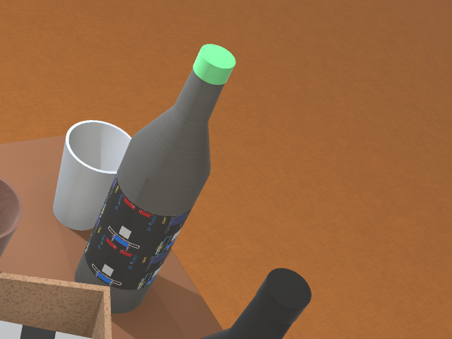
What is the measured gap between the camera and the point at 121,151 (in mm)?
849

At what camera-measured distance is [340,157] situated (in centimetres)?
226.3

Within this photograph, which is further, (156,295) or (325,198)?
(325,198)

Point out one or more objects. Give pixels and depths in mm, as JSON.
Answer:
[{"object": "cup", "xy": [85, 180], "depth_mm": 799}]

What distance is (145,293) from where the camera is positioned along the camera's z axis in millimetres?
807

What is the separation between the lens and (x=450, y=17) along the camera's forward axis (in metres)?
3.244

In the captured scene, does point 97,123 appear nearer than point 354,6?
Yes

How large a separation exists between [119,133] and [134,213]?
157 mm

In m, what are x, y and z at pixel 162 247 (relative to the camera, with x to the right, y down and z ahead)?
(-0.059, 0.072, 0.745)

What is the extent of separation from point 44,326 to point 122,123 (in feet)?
4.243

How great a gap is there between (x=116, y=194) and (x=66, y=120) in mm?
1261

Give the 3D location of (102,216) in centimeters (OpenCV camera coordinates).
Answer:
(-11.5, 4.4, 74.9)

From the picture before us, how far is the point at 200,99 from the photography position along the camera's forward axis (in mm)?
649

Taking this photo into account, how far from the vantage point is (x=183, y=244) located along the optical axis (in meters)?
1.800

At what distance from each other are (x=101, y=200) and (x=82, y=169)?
4.9cm

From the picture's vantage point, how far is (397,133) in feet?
8.112

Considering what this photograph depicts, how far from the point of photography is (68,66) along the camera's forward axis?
6.850 ft

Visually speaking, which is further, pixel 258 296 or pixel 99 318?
pixel 99 318
